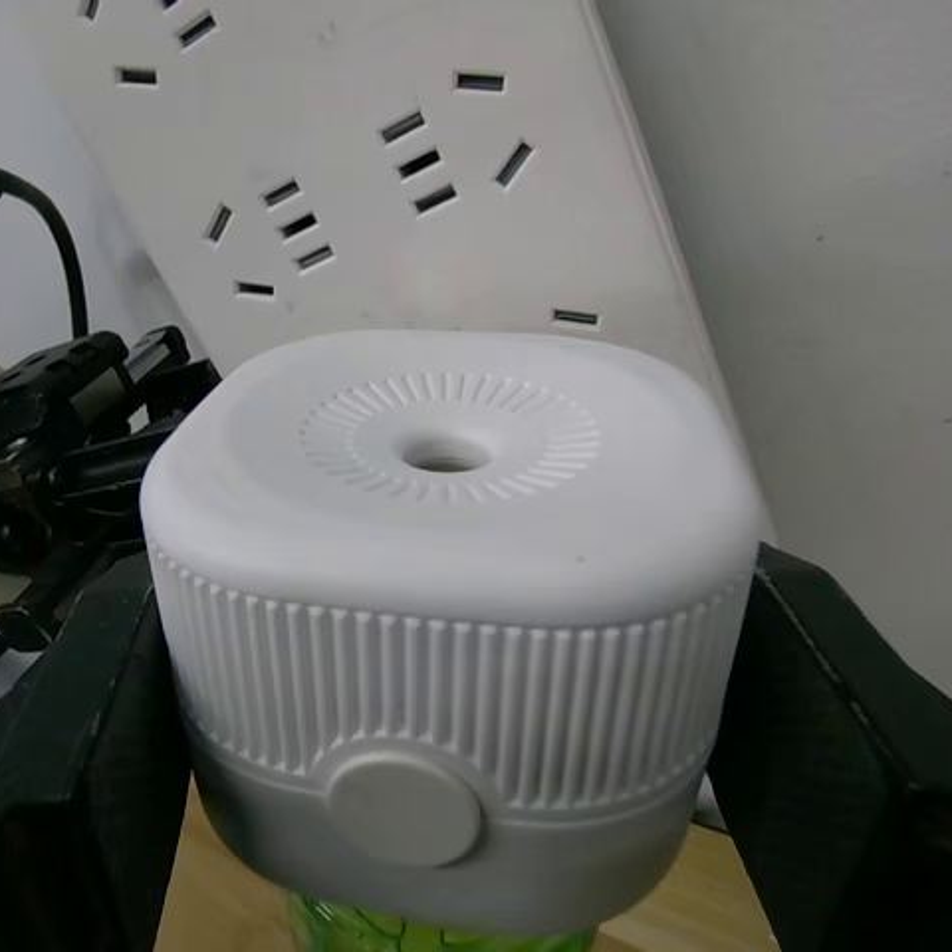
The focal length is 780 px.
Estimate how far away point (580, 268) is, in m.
0.127
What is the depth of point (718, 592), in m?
0.062
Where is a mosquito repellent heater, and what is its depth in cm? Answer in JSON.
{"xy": [453, 607], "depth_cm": 5.8}
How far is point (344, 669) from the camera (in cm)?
6.1
